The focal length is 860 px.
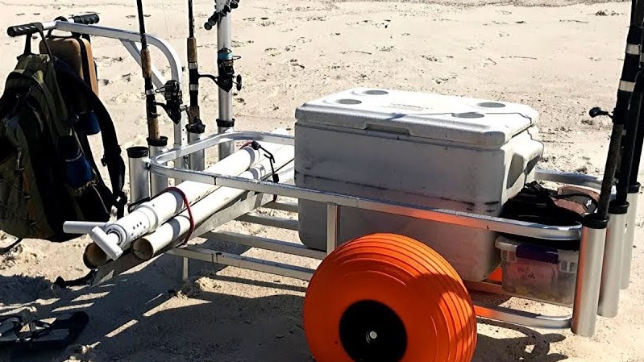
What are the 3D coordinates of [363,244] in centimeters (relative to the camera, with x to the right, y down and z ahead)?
(15, 24, 322)

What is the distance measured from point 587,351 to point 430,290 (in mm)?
1120

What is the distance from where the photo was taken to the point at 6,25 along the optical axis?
10.8 meters

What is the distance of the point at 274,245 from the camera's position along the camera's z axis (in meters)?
4.04

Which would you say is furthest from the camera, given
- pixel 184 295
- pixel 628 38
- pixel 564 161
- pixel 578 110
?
pixel 578 110

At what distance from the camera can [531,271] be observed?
335 centimetres

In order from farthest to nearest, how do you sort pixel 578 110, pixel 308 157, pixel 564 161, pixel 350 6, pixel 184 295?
1. pixel 350 6
2. pixel 578 110
3. pixel 564 161
4. pixel 184 295
5. pixel 308 157

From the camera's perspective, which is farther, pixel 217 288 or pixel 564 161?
pixel 564 161

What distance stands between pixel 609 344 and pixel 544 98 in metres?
4.19

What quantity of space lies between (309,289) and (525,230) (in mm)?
863

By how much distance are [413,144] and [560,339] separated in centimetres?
121

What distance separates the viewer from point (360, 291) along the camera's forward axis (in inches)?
124

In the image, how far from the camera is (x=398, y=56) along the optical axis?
9035 millimetres

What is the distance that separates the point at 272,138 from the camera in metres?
4.56

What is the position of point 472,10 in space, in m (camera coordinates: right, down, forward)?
(2.12, -2.40, 11.97)

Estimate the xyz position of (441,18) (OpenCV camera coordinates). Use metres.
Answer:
(1.56, -2.12, 11.12)

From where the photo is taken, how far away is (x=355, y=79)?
328 inches

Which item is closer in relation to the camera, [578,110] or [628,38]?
[628,38]

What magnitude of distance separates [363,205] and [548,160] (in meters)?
3.02

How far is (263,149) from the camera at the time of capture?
448 cm

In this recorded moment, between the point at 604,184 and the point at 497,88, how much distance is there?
202 inches

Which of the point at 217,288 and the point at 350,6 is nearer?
the point at 217,288

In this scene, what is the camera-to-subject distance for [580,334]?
10.5ft
